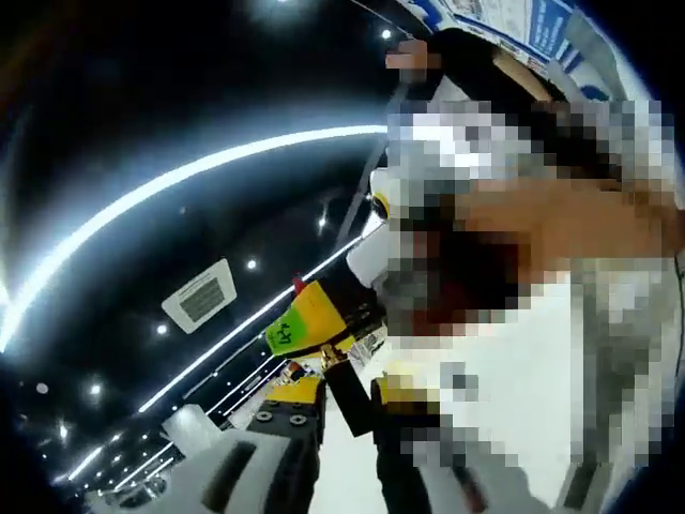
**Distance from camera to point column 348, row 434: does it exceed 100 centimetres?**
No.

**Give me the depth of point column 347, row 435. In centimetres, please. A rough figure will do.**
51 centimetres.

